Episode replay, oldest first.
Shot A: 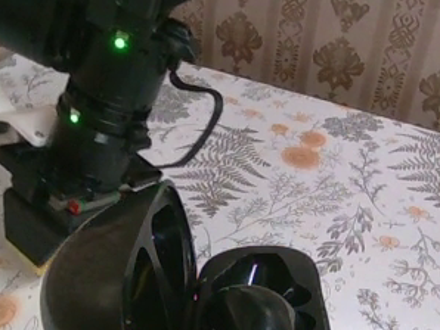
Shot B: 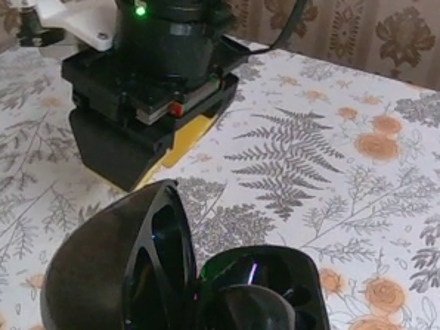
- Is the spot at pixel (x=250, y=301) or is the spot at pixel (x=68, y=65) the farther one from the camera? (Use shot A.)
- The spot at pixel (x=68, y=65).
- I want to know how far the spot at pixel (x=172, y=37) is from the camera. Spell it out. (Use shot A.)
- Thirty-five centimetres.
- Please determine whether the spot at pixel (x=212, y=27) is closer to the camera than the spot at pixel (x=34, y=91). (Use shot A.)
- No.
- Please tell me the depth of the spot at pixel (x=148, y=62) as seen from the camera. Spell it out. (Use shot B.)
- Thirty-one centimetres.
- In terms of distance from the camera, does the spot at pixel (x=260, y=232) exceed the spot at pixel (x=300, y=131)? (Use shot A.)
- No.
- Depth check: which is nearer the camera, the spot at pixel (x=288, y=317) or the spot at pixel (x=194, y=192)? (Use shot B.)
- The spot at pixel (x=288, y=317).
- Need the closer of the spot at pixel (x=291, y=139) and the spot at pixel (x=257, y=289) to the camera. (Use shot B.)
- The spot at pixel (x=257, y=289).
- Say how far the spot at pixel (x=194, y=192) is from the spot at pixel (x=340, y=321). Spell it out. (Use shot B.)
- Sixteen centimetres.
